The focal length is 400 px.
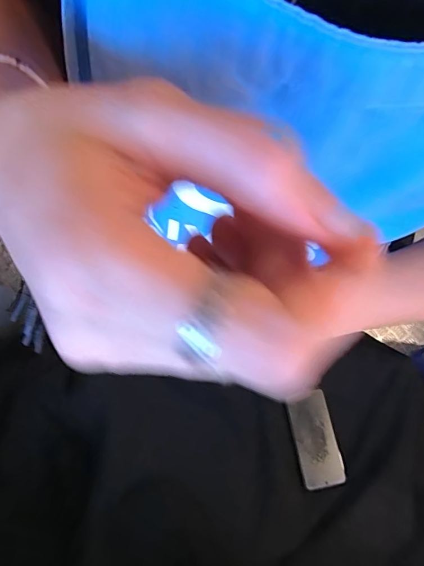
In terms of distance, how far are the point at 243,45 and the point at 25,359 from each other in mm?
912

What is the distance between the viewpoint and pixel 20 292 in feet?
4.39

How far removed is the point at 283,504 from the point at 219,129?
2.286 feet

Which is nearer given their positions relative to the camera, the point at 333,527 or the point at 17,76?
the point at 17,76

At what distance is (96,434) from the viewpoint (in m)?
0.67

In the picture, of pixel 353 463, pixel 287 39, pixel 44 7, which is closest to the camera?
pixel 287 39

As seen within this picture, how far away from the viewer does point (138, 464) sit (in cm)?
64.5

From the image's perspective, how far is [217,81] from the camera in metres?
0.16

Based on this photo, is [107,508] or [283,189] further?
[107,508]

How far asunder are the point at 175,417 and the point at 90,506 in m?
0.18

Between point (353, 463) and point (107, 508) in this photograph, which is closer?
point (107, 508)

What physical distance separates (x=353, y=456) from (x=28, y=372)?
26.45 inches

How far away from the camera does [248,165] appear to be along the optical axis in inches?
3.52

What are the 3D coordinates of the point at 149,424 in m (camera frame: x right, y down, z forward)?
(-0.106, 0.238, 0.668)

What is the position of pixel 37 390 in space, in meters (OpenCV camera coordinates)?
(-0.359, 0.220, 0.816)

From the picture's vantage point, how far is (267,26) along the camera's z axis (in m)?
0.13

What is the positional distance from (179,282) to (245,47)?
10.6cm

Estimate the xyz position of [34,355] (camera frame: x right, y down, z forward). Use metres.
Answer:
(-0.401, 0.165, 0.897)

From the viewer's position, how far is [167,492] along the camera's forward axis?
62.5 cm

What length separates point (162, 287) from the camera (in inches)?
3.05

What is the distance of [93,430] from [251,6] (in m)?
0.67

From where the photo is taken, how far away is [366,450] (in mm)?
688

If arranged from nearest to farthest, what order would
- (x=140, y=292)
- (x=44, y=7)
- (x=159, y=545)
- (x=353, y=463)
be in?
(x=140, y=292), (x=44, y=7), (x=159, y=545), (x=353, y=463)
